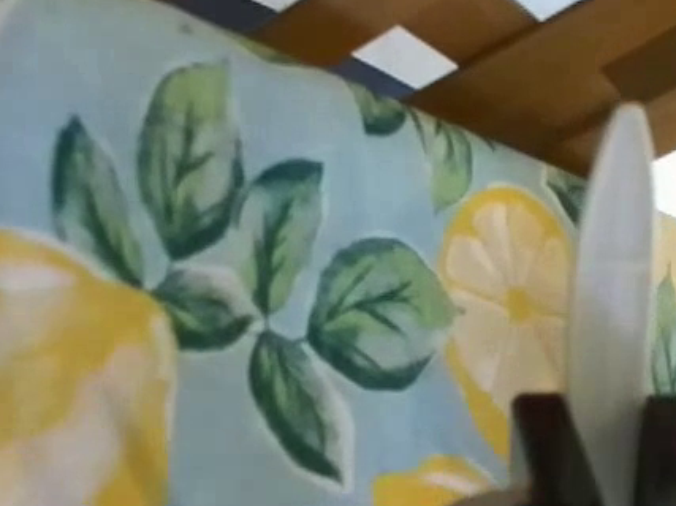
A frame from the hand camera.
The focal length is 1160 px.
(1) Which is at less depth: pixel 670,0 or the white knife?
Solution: the white knife
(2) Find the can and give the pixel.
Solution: can not found
